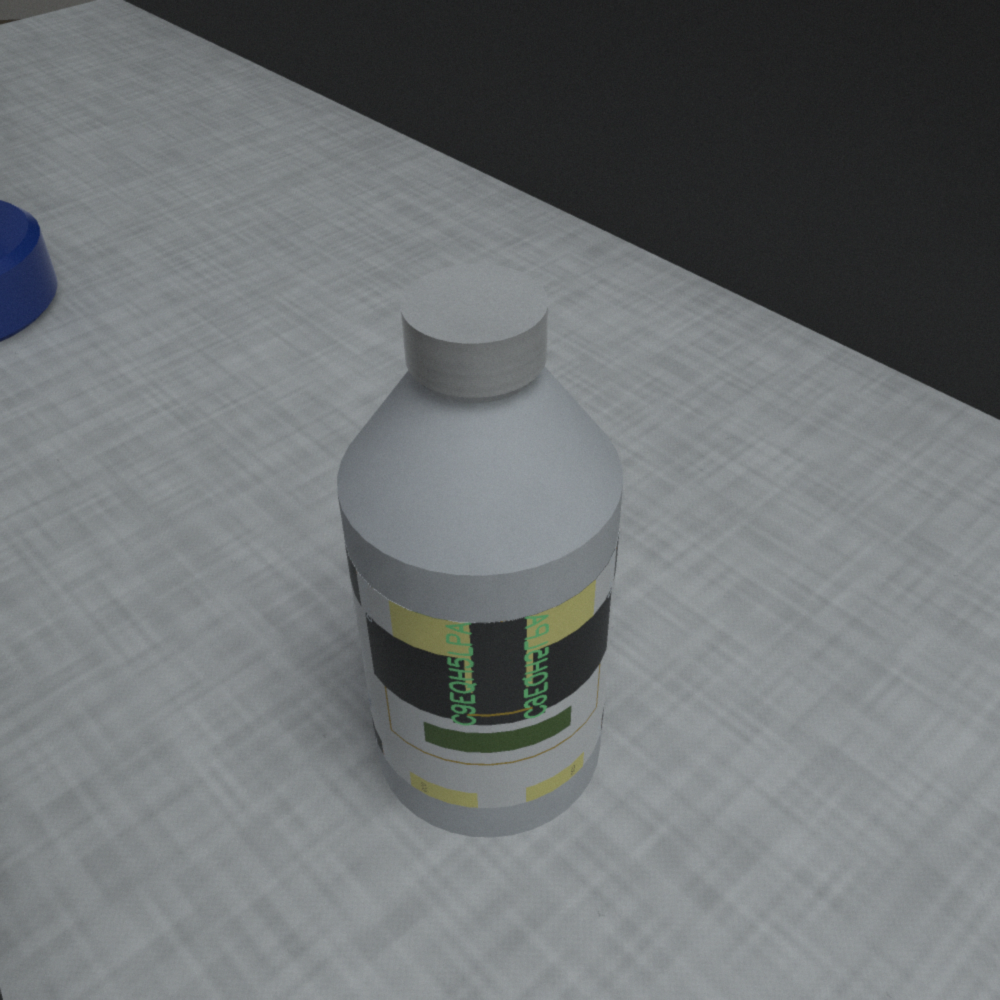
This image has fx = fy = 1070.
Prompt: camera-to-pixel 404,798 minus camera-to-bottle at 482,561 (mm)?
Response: The front-to-back separation from the bottle at 482,561 back to pixel 404,798 is 75 mm.

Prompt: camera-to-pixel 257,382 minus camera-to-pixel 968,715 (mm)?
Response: The front-to-back separation from pixel 968,715 back to pixel 257,382 is 130 mm.

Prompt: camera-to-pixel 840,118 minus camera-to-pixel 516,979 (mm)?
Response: The front-to-back separation from pixel 516,979 back to pixel 840,118 is 151 mm.

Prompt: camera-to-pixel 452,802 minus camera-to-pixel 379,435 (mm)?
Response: The front-to-back separation from pixel 379,435 back to pixel 452,802 is 51 mm.

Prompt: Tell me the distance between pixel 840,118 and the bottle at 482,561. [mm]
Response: The straight-line distance between pixel 840,118 and the bottle at 482,561 is 286 mm.

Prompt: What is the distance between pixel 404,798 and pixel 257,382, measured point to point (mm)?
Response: In the real scene, pixel 404,798 and pixel 257,382 are separated by 216 mm, point to point.

